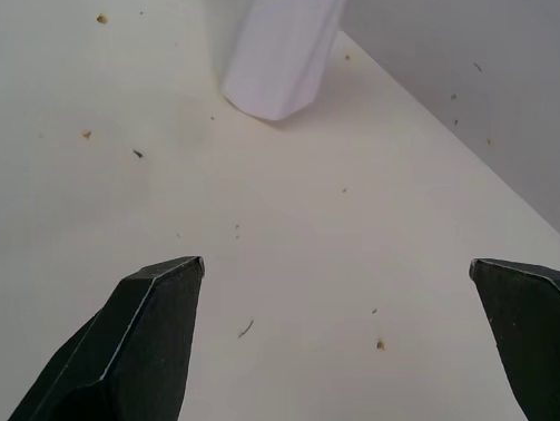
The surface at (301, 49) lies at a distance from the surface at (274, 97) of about 1.7 inches.
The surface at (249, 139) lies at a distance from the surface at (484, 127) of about 11.2 inches.
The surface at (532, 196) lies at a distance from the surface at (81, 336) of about 19.7 inches.
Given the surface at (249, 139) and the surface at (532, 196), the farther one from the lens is the surface at (532, 196).
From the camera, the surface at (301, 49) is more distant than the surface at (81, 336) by 8.6 inches.
